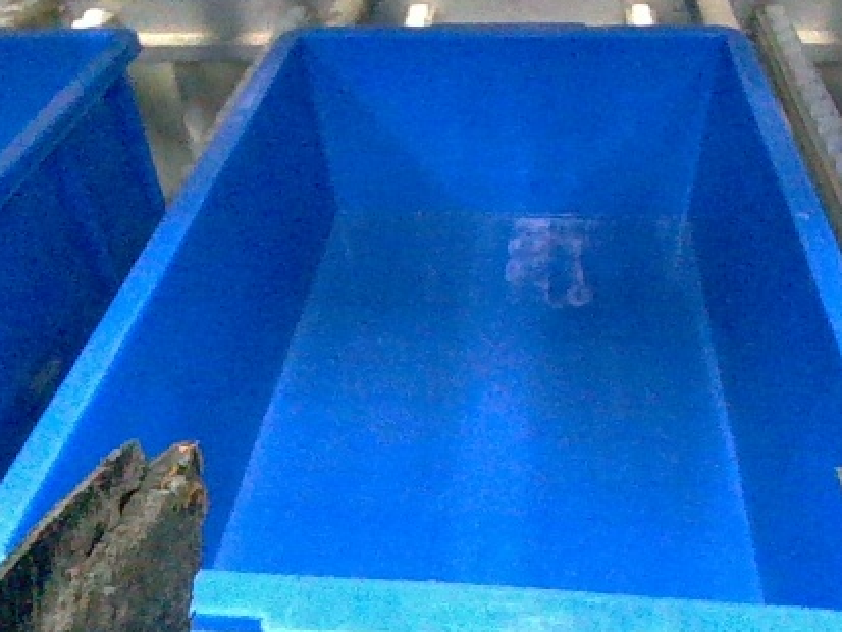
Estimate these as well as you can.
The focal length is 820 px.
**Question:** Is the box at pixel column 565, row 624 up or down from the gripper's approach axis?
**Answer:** down

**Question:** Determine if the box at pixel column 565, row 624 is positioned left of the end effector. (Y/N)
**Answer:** N

